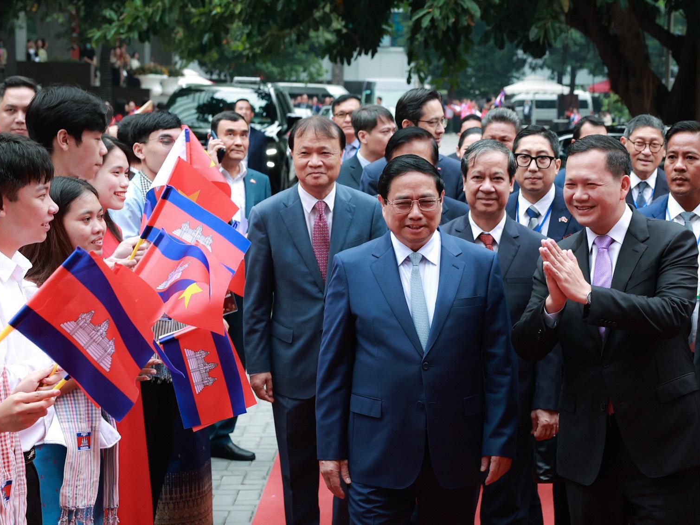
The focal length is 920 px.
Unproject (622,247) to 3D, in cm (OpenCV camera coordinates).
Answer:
(118, -6, 398)

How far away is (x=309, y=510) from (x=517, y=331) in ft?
5.49

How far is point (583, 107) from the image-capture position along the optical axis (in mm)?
43118

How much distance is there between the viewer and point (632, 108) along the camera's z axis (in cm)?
1322

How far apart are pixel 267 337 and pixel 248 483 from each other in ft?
5.58

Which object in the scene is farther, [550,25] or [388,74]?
[388,74]

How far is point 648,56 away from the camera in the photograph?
521 inches

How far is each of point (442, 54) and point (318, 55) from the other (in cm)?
205

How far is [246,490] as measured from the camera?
609 centimetres

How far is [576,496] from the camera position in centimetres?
402

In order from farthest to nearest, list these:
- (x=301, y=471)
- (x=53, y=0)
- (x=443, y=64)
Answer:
(x=53, y=0) → (x=443, y=64) → (x=301, y=471)

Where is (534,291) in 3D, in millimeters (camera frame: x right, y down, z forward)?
(836, 130, 4188)

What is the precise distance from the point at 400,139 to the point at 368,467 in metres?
2.81

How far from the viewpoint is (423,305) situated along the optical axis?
394 cm

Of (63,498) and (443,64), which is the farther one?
(443,64)

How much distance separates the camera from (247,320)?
4.94m

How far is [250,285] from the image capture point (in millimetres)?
4958

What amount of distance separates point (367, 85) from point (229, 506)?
1397 inches

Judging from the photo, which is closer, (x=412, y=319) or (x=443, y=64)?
(x=412, y=319)

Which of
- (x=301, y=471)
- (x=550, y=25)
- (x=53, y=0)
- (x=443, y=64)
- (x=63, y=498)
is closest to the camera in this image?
(x=63, y=498)

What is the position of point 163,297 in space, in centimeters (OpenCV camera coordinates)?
(-81, 15, 398)

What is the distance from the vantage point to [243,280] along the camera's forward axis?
17.6 ft

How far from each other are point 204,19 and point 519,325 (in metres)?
9.92
